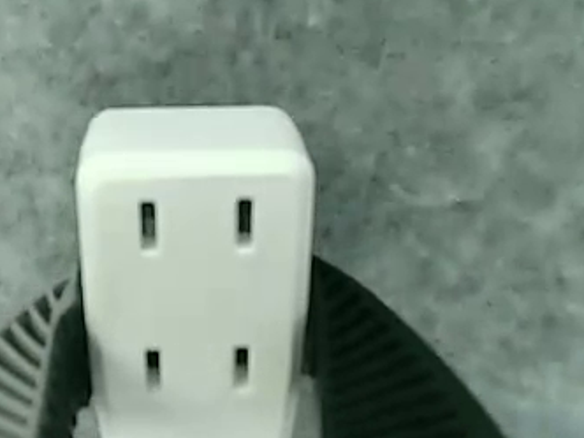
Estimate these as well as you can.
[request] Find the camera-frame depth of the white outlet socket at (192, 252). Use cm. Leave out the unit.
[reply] 9.5
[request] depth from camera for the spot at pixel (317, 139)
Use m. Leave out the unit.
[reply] 0.116
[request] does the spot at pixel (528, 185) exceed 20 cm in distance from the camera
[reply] No
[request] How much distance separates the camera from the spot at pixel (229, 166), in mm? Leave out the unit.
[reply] 91
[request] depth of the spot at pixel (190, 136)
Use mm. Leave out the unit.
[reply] 95
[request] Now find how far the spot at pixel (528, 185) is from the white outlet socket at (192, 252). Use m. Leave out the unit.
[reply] 0.052
